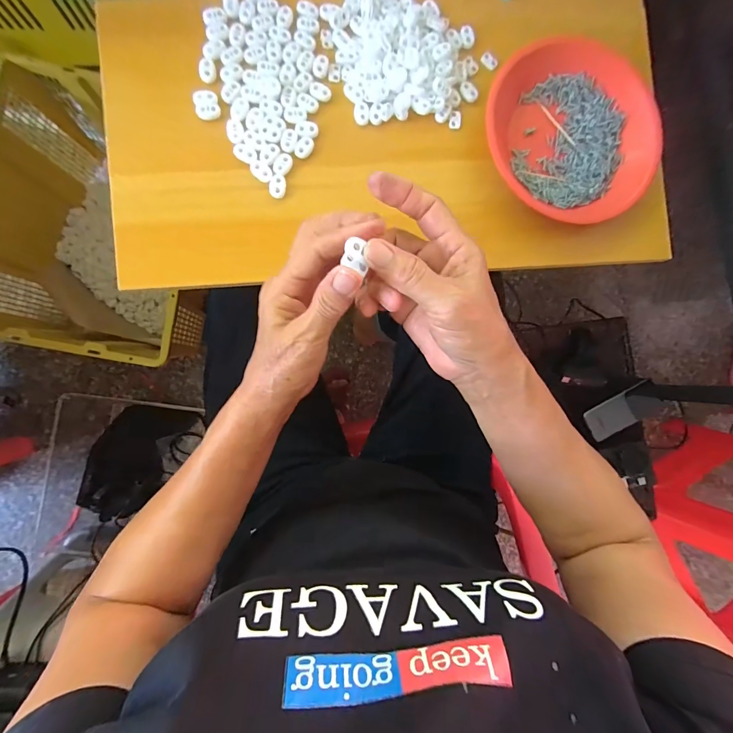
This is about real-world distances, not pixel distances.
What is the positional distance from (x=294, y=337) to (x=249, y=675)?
0.179 m

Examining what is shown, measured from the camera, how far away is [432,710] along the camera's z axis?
0.158 metres

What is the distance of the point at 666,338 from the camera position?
3.318ft

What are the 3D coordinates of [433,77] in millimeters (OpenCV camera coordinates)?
(69, -298, 370)

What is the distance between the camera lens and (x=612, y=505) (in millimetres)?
295

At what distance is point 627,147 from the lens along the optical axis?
400 mm

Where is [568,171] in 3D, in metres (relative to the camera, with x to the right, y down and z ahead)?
(0.221, -0.214, 0.395)

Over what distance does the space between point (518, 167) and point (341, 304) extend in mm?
298

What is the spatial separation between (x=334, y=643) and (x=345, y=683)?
0.018 metres

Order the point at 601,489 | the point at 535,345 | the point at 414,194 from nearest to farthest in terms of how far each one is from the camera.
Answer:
the point at 414,194, the point at 601,489, the point at 535,345

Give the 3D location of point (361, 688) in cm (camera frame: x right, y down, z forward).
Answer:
(-0.2, 15.3, 17.1)

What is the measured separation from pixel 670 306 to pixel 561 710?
3.910 feet

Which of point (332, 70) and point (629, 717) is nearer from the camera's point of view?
point (629, 717)

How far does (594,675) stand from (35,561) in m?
1.079

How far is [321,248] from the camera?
23.3 centimetres

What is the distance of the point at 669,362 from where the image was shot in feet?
3.205

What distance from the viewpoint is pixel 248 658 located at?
0.573 ft

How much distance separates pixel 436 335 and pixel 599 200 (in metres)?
0.305

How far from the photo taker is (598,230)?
1.305ft

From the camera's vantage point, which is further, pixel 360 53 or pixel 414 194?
pixel 360 53

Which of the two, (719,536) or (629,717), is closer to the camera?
(629,717)

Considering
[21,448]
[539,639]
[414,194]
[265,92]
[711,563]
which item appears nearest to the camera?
[539,639]

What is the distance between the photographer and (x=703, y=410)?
1.017 metres
